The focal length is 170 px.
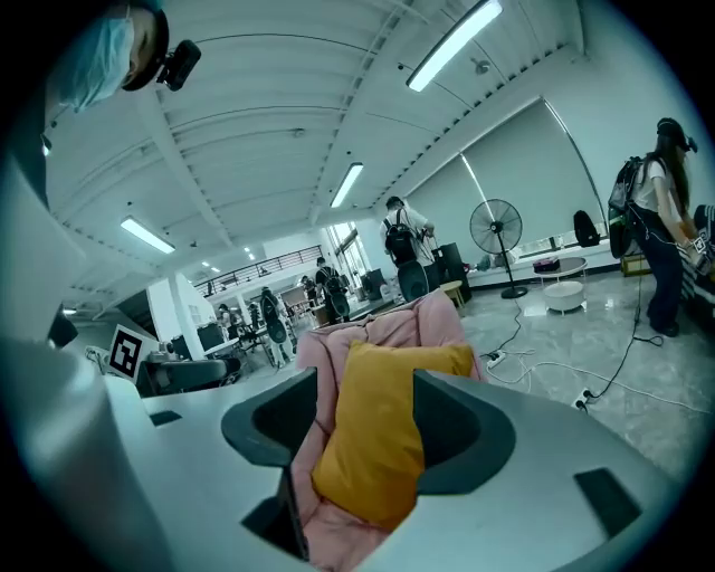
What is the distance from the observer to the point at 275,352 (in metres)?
3.053

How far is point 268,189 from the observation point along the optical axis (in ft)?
7.712

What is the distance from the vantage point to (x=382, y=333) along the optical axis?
596 millimetres

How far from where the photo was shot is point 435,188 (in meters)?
3.146

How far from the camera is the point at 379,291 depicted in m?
5.085

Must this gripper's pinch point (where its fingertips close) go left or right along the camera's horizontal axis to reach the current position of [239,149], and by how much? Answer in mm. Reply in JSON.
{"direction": "left", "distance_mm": 1405}

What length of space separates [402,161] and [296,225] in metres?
2.782

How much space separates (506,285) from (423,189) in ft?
8.692

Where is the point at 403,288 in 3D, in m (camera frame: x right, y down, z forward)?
(0.468, 0.015, 1.797)

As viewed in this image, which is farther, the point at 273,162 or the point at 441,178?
the point at 441,178

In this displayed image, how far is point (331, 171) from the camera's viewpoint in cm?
248.0

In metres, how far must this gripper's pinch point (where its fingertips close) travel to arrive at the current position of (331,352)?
0.601

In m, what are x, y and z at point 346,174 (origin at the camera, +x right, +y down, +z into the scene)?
(-0.213, -1.729, 2.304)

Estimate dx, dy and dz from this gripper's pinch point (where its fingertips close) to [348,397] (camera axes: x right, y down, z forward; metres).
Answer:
(-0.030, 0.267, 0.333)

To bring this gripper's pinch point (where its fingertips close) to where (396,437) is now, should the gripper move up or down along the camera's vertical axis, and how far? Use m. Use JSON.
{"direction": "down", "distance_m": 0.296}

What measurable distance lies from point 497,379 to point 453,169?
353.1 cm

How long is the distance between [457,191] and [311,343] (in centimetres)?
367.1

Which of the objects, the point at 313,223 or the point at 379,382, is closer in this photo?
the point at 379,382

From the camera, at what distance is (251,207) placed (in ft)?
8.467

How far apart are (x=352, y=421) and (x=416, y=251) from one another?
159.7 centimetres

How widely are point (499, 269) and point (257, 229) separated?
5.024 metres

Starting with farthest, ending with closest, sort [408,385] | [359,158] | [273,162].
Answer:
[359,158] > [273,162] > [408,385]

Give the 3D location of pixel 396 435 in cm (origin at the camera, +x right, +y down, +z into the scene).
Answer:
(8.2, 34.4, 31.4)

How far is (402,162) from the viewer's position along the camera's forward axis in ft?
9.636

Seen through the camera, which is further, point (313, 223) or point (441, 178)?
point (313, 223)

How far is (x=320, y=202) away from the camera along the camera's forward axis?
323.8 cm

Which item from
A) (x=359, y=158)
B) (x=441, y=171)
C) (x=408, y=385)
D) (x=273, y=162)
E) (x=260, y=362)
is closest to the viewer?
(x=408, y=385)
